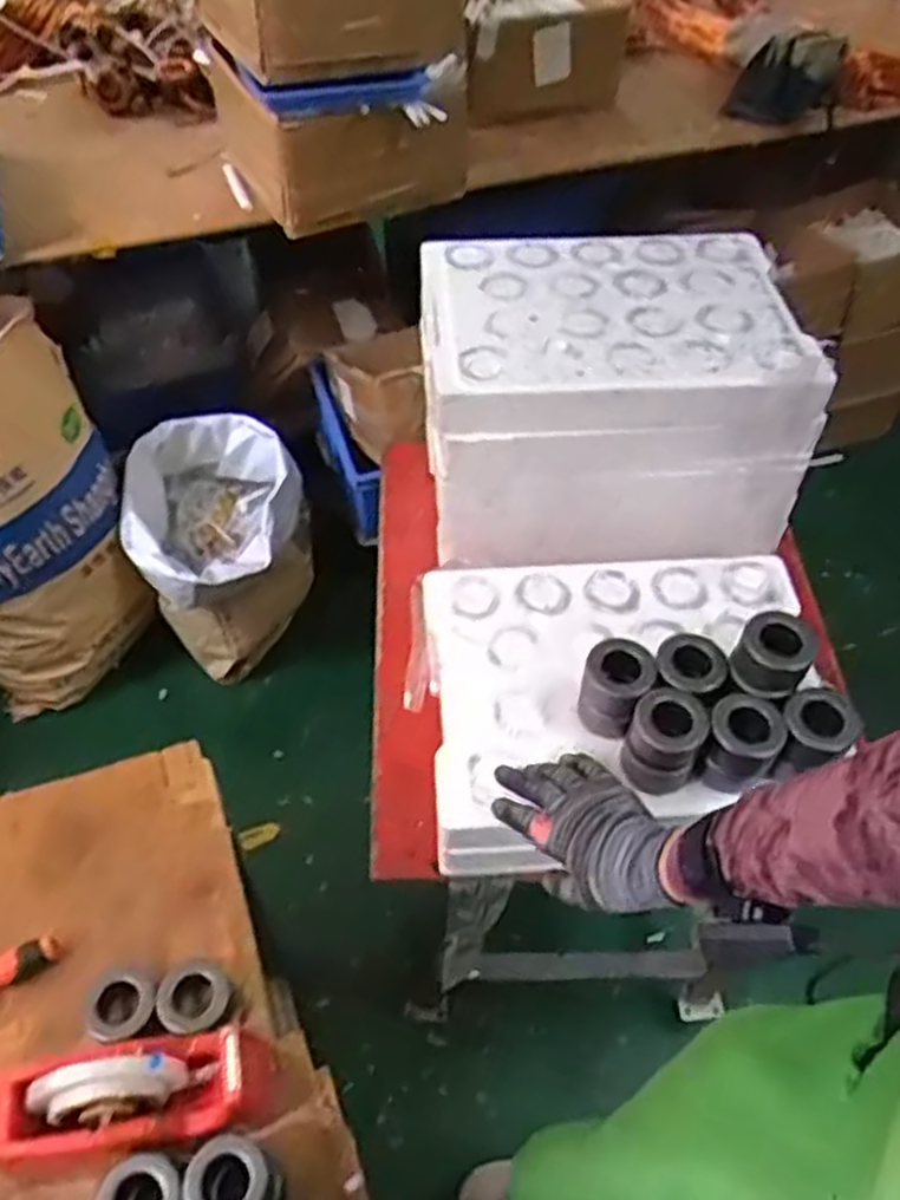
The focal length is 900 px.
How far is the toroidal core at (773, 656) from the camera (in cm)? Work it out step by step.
Edge pixels: (728, 657), (816, 657)
Actual size: about 7.5 cm
Size in pixels = 816 - 728 = 88 px
Distance from the camera = focal length * actual size / size in pixels = 900 * 7.5 / 88 = 76.7 cm
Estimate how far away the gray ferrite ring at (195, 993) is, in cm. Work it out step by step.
Edge pixels: (155, 997), (233, 997)
Actual size: about 6.7 cm
Size in pixels = 233 - 155 = 78 px
Distance from the camera = focal length * actual size / size in pixels = 900 * 6.7 / 78 = 77.3 cm
